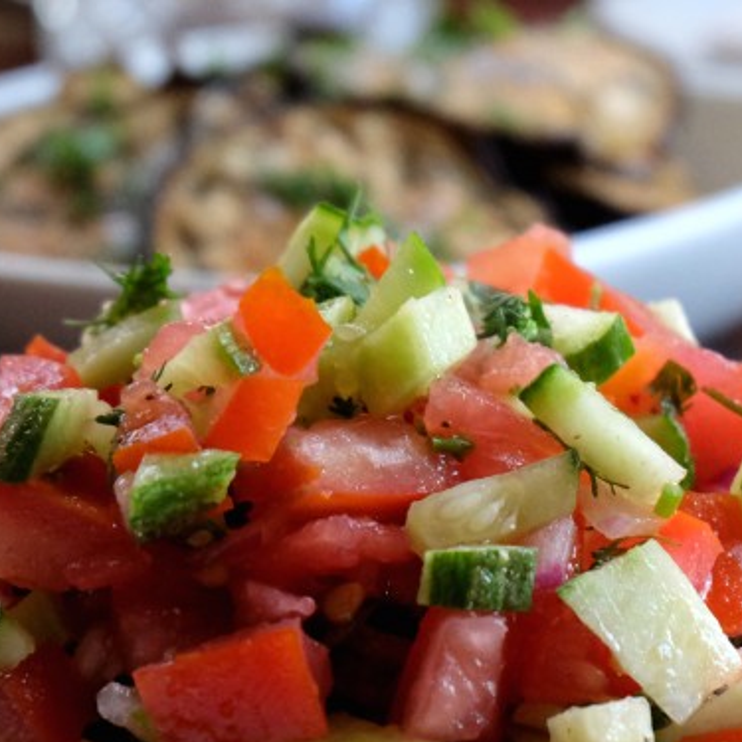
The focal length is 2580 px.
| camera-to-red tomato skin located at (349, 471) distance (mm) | 228 |
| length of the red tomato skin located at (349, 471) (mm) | 20 |
